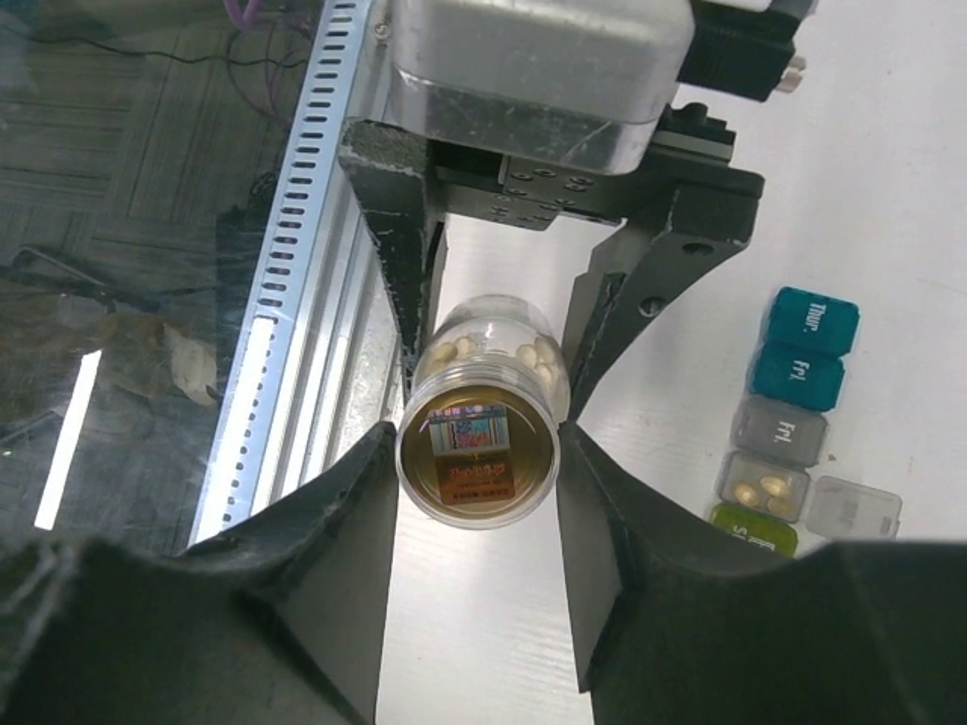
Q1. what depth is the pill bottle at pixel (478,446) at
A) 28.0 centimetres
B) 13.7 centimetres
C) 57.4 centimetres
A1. B) 13.7 centimetres

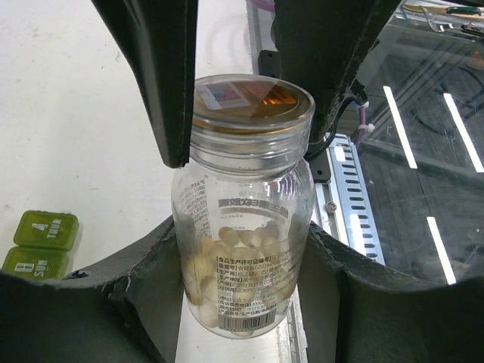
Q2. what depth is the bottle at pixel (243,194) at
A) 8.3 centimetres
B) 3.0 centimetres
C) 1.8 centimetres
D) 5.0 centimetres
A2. A) 8.3 centimetres

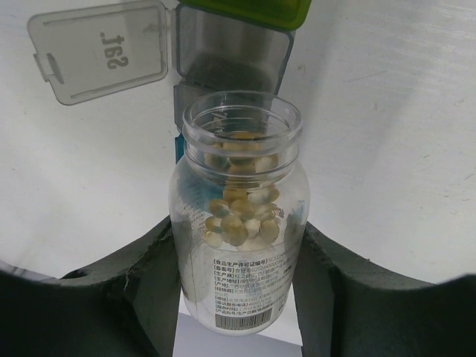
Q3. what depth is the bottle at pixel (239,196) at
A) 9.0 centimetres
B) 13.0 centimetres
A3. A) 9.0 centimetres

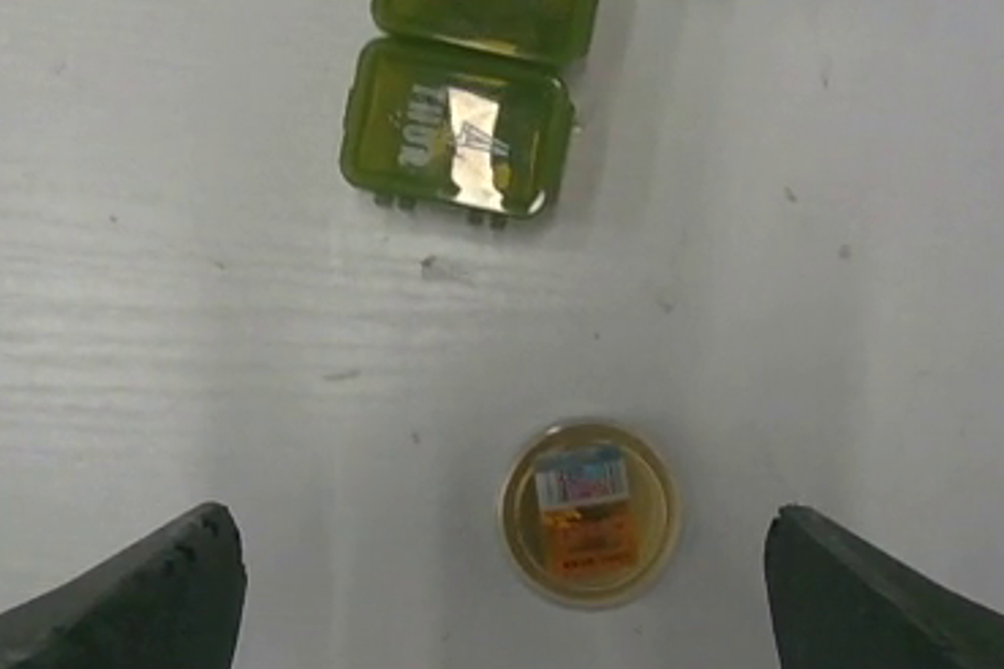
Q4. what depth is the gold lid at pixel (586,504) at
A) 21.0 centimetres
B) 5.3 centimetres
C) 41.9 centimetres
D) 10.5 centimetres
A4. A) 21.0 centimetres

